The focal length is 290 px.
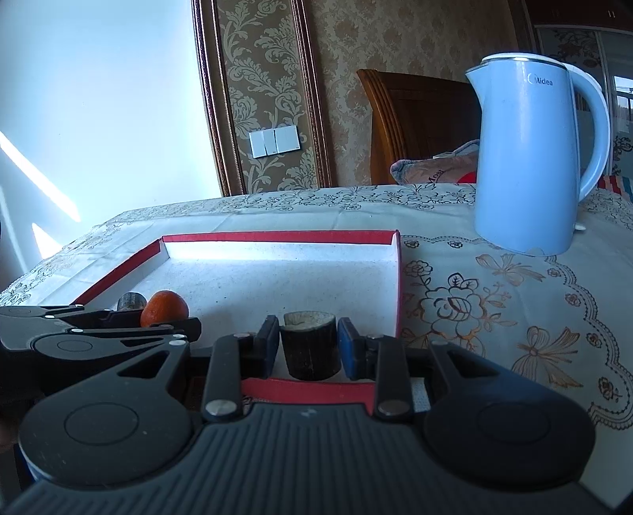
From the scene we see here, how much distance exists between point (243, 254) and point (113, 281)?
0.170m

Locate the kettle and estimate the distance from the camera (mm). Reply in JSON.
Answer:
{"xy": [529, 159], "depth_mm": 243}

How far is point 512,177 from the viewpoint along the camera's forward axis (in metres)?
0.266

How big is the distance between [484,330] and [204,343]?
223 mm

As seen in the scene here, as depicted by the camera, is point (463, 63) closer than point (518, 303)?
No

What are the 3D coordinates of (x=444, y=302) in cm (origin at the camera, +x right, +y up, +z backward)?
(11.7, -4.4, -23.1)

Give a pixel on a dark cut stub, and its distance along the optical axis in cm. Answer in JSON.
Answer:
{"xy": [311, 346], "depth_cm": 13.0}

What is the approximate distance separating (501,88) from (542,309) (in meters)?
0.236

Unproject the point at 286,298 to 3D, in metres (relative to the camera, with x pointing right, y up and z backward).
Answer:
(-0.019, -0.043, -0.268)

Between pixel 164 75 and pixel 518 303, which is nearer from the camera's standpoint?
pixel 518 303

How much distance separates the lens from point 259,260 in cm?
34.3

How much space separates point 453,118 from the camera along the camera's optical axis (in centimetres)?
125.7

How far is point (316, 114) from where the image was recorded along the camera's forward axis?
1000 mm

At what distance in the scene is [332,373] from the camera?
0.135 m

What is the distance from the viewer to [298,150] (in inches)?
40.01

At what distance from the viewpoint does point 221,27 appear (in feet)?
2.415

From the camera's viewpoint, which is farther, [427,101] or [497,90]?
[427,101]

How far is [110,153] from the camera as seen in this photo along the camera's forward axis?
2.562 ft

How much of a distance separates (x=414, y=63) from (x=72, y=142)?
1511 millimetres
